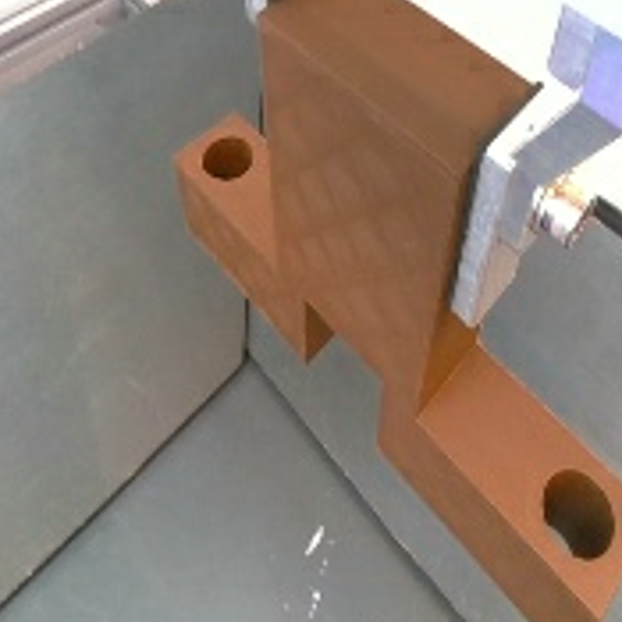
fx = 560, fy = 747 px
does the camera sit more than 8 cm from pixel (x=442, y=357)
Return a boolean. True
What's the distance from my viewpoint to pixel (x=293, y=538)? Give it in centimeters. Roughly 38.5 cm.
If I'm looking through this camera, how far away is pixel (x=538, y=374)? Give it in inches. Roughly 12.9 in.
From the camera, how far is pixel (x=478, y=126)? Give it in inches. Roughly 4.2 in.
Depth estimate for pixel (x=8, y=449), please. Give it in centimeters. Roughly 36.6 cm.
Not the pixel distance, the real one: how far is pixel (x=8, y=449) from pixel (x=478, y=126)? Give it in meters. Roughly 0.356 m.
